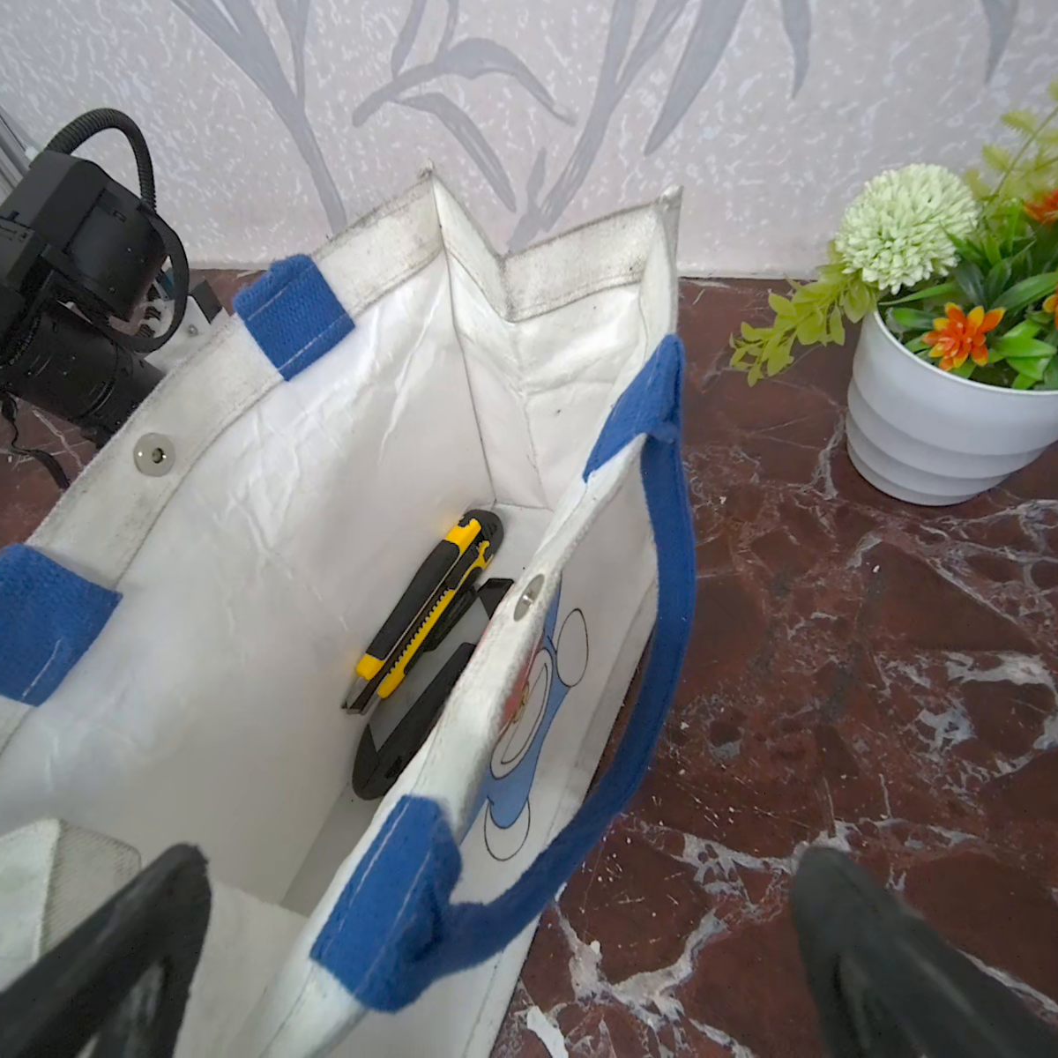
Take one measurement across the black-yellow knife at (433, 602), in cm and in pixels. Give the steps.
Actual size ≈ 15.1 cm
Opposite edges: (361, 713), (492, 513)
Size in pixels = √((492 − 361)² + (713 − 513)²) = 239 px
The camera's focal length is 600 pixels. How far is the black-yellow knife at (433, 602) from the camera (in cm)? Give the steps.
Depth = focal length × actual size ÷ size in pixels = 600 × 15.1 ÷ 239 = 37.9 cm
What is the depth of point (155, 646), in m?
0.22
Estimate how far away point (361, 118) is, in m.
0.57
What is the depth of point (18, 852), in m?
0.14
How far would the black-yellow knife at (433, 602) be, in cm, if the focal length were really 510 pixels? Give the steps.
Depth = focal length × actual size ÷ size in pixels = 510 × 15.1 ÷ 239 = 32.2 cm
